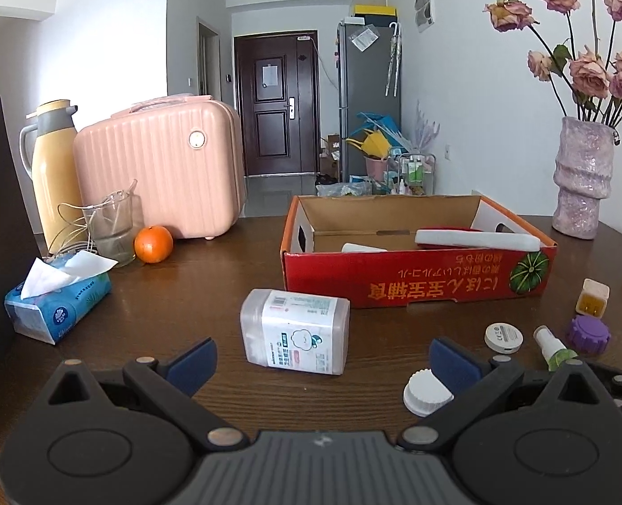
range to the white ribbed cap seen at (424, 391)	22.7 cm
the spot at (466, 177) depth value	157.6 cm
measured depth of the printed label seen at (296, 331)	25.1 cm
the spot at (501, 168) depth value	121.8 cm
3D distance between the printed label seen at (296, 331) and the white ribbed cap seen at (424, 391)	10.9 cm
the spot at (161, 350) to the spot at (98, 235) straight line	27.7 cm
the spot at (98, 235) distance from lens	45.9 cm
